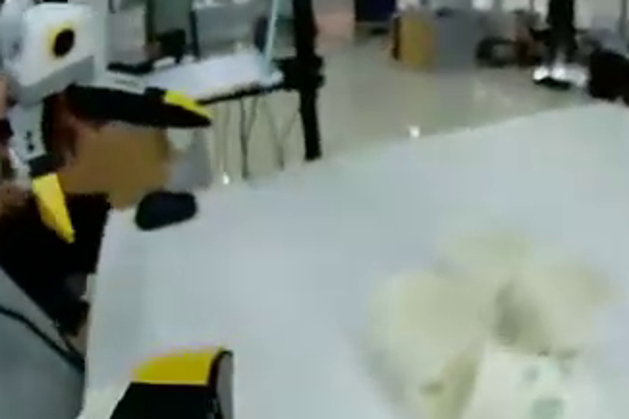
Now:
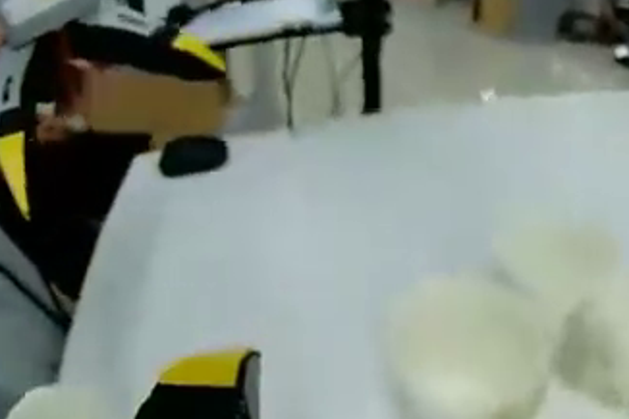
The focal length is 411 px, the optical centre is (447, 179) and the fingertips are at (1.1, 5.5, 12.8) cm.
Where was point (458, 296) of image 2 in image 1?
[415, 304]
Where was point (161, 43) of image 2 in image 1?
[152, 100]
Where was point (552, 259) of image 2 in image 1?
[492, 265]
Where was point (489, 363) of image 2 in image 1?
[447, 358]
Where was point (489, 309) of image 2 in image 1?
[442, 313]
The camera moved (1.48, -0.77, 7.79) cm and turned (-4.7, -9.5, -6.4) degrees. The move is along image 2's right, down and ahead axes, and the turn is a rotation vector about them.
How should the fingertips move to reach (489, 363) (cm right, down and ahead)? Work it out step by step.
Match in image 1: (447, 358)
Lens distortion: too large to triangulate
Depth by eye ≈ 16.7 cm
Right of the camera ≈ 1.8 cm
Down from the camera ≈ 8.1 cm
Offset = (right, down, depth) - fingertips = (1.8, 8.1, 16.7) - (1.1, 5.5, 12.8) = (0.7, 2.6, 3.9) cm
Between the fingers? no
